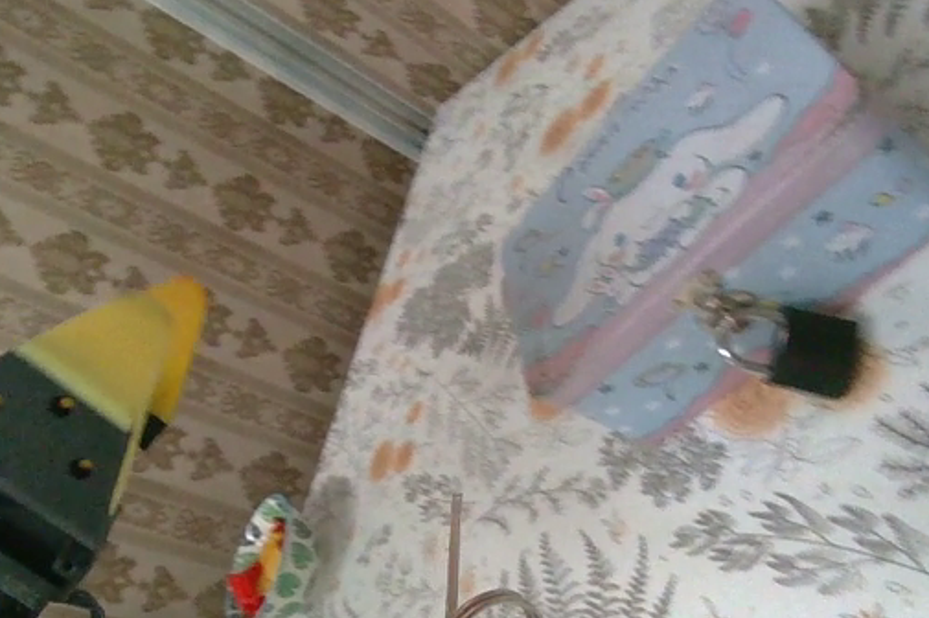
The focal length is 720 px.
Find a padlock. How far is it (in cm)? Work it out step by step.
Location: (815, 355)
Edges: (778, 384), (795, 308)
Size in pixels = sqrt((795 - 778)^2 + (384 - 308)^2) = 78 px
Physical size: about 3.1 cm
Distance from the camera = focal length * physical size / size in pixels = 720 * 3.1 / 78 = 28.6 cm
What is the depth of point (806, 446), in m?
0.29
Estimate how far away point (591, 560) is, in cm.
36.7
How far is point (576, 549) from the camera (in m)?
0.38
